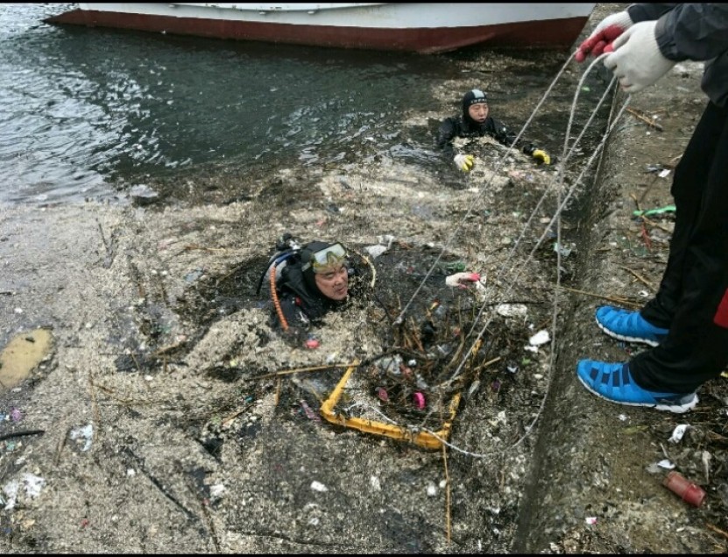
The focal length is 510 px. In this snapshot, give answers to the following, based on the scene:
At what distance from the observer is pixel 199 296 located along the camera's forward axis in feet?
16.1

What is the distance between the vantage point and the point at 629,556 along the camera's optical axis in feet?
7.26

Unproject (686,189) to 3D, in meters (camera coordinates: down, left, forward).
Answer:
(-0.44, -1.59, 2.54)

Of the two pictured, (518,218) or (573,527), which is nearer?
(573,527)

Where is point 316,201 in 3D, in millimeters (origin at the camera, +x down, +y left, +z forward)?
(-961, 590, 6406)

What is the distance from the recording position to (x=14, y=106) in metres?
9.80

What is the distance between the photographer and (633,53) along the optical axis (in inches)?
88.7

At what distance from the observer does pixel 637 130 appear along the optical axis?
601cm

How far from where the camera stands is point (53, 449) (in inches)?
135

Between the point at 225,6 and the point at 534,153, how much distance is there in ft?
31.2

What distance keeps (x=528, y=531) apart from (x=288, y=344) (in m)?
2.32

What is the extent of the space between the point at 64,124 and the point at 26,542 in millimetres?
8250

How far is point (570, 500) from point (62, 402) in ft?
11.5

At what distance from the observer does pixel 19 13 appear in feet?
49.9

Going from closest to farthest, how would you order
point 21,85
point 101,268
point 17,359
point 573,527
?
point 573,527 < point 17,359 < point 101,268 < point 21,85

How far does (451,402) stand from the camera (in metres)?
3.52

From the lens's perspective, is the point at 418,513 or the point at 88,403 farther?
the point at 88,403

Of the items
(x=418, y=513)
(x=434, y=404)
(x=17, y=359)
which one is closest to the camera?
(x=418, y=513)

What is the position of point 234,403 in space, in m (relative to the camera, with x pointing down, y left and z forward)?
(0.91, 0.94, 3.74)

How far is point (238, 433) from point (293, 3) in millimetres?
11440

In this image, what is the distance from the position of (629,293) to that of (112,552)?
3.65 metres

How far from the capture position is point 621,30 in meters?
2.83
